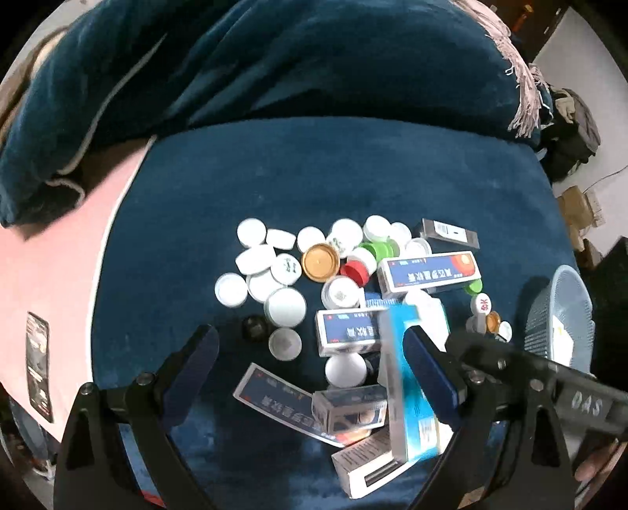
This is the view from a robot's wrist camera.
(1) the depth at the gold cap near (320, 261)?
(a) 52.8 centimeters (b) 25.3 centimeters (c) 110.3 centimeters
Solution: (b) 25.3 centimeters
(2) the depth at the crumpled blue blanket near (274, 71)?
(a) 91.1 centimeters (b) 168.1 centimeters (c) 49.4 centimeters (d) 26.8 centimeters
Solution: (d) 26.8 centimeters
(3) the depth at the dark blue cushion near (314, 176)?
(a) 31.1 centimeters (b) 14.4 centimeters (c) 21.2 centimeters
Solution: (a) 31.1 centimeters
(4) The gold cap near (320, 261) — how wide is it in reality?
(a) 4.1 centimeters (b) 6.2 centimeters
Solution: (a) 4.1 centimeters
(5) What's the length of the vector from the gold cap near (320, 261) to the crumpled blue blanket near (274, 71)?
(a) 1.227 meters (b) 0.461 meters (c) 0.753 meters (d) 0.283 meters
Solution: (d) 0.283 meters
